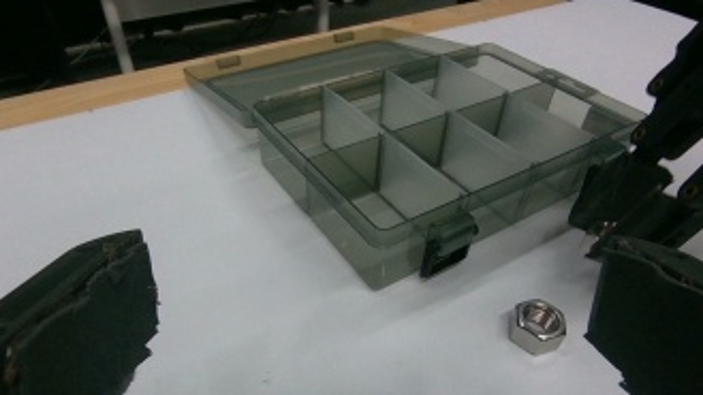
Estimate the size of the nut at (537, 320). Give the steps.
True span ≈ 2.3 cm
Endpoints: (537, 299), (537, 353)
Apparent span = 353 − 299 = 54 px
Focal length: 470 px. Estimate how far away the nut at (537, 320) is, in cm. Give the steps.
Distance from the camera = focal length × true span / apparent span = 470 × 2.3 / 54 = 20.0 cm
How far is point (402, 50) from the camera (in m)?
0.424
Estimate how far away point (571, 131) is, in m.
0.260
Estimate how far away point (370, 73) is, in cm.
30.4
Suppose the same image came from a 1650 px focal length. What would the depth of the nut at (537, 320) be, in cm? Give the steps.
Distance from the camera = focal length × true span / apparent span = 1650 × 2.3 / 54 = 70.3 cm
